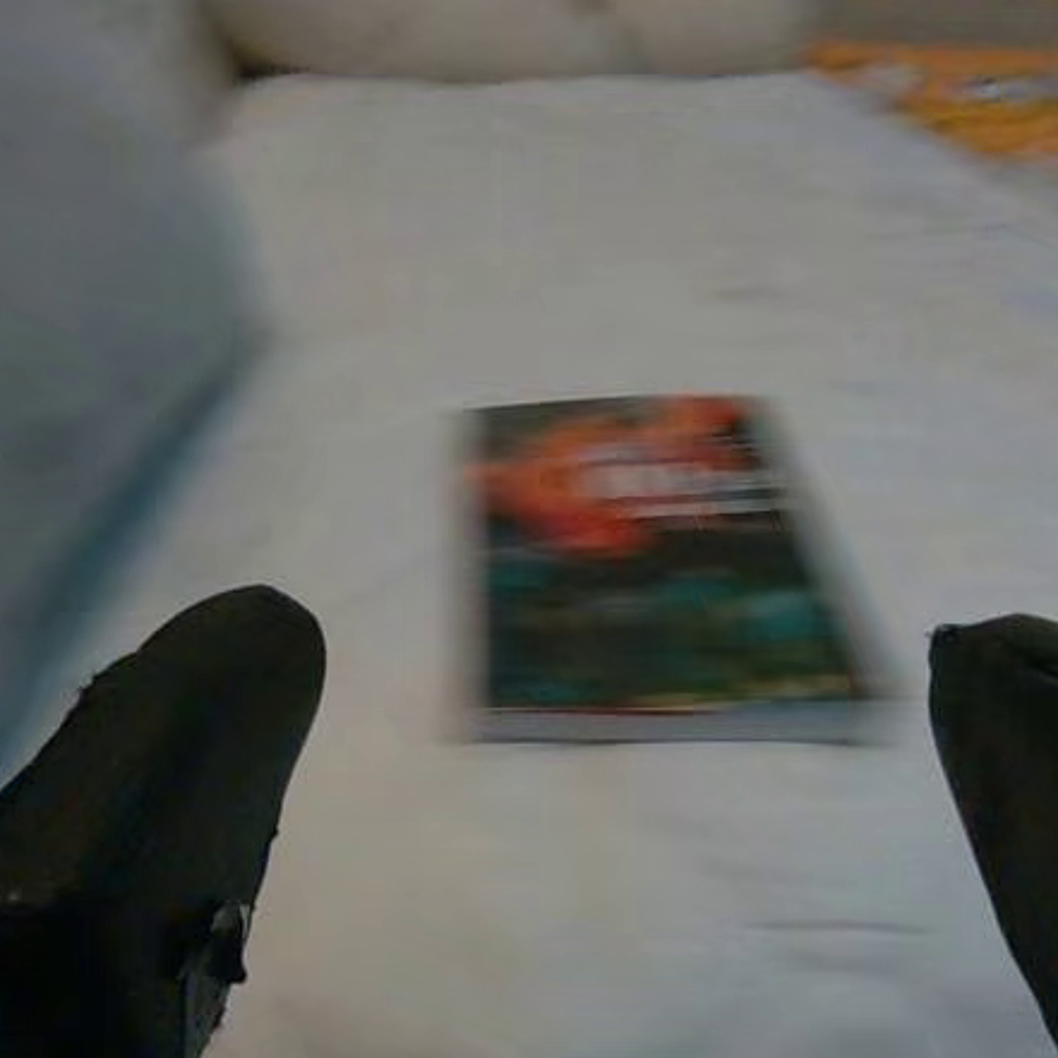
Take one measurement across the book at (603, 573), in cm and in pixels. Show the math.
True size ≈ 14.0 cm
Endpoints: (476, 577), (831, 566)
Apparent size = √((831 - 476)² + (577 - 566)²) = 355 px
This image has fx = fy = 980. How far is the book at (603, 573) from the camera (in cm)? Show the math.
Distance from the camera = focal length · true size / apparent size = 980 · 14.0 / 355 = 38.6 cm
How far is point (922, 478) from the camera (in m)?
0.471
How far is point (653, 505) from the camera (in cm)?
41.2
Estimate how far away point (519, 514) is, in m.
0.405
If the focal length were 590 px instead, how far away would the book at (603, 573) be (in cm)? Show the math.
Distance from the camera = focal length · true size / apparent size = 590 · 14.0 / 355 = 23.3 cm
